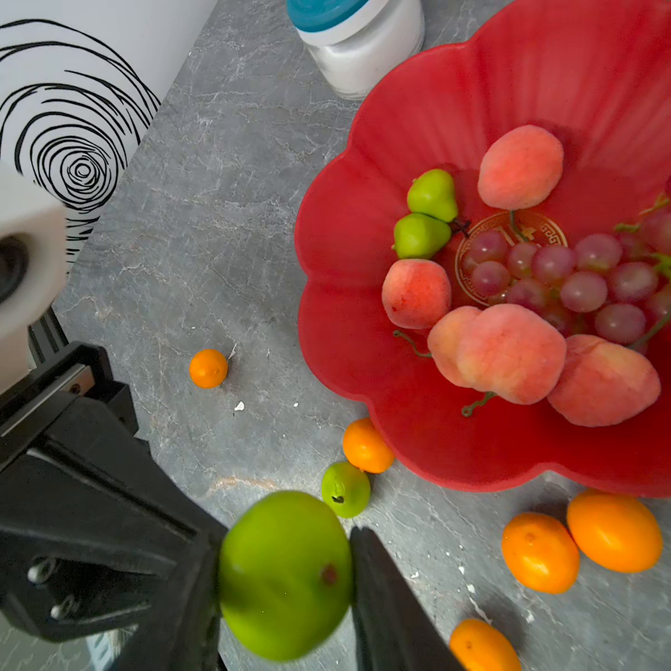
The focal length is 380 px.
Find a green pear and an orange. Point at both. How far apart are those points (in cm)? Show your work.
Green pear: pixel (431, 197), depth ≈ 23.9 cm
Orange: pixel (614, 525), depth ≈ 16.4 cm
Difference across the image ≈ 16.8 cm
Depth difference = 23.9 − 16.4 = 7.5 cm
Total distance = √(difference across the image² + depth difference²) = √(16.8² + 7.5²) = 18.4 cm
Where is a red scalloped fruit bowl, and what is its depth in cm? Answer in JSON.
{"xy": [658, 82], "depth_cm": 18.8}
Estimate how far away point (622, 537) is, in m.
0.16
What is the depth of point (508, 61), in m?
0.22
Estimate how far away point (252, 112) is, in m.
0.40
